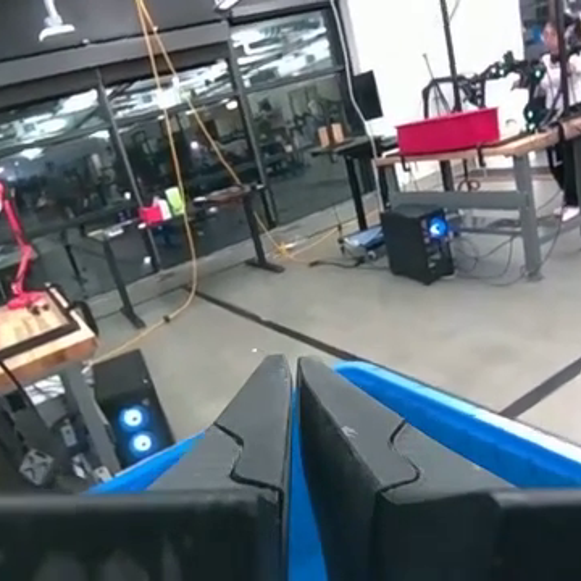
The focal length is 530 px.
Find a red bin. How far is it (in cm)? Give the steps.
Pixel: (467, 129)
Endpoints: (397, 142), (499, 125)
Size in the image = √((499 − 397)² + (142 − 125)²) = 103 px
Actual size ≈ 66.8 cm
Depth = focal length × actual size / size in the image = 530 × 66.8 / 103 = 343.7 cm
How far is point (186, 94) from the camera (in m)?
5.186
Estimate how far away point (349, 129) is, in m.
4.619
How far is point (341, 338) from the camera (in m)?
3.211
